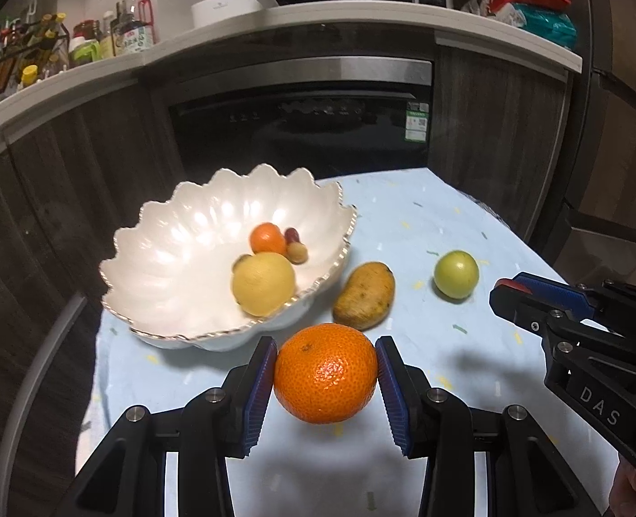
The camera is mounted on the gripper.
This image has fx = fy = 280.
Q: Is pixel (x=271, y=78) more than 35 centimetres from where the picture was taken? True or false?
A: true
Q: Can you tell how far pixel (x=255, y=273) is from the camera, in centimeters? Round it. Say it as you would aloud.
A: twenty-three centimetres
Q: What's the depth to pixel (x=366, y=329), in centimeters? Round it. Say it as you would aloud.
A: twenty-five centimetres
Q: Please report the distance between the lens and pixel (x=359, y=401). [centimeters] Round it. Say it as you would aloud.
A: ten centimetres
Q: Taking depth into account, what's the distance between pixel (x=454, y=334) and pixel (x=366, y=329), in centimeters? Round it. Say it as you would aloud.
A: eight centimetres
